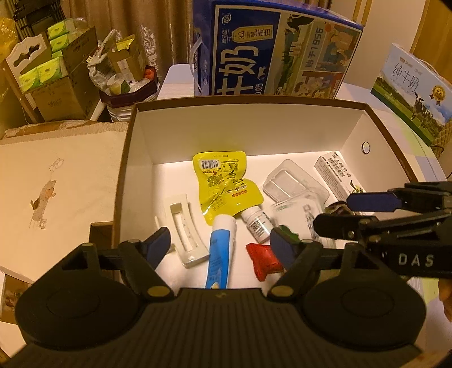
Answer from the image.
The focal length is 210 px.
<question>Splitting the image with a vertical line between the drawing and the red packet at <265, 260>, is the red packet at <265, 260> in the left or right part?</question>
<answer>Right</answer>
<question>If the red packet at <265, 260> were put where the drawing is and the drawing where the red packet at <265, 260> is, would the drawing be moving away from the camera?</question>
<answer>No</answer>
<question>A person facing toward the camera: which side of the white hair clip is the small white bottle at <255, 221> on for them, right or left?</question>
<answer>Left</answer>
<question>If the drawing and the small white bottle at <255, 221> were packed in a box in reverse order from how the photo shows them, which side would the small white bottle at <255, 221> be on, left or right?</question>
<answer>Left</answer>
<question>Cutting a taut straight cable from the camera to each object, which object, the drawing or the white hair clip, gets the shorter cable?</question>
<answer>The white hair clip</answer>
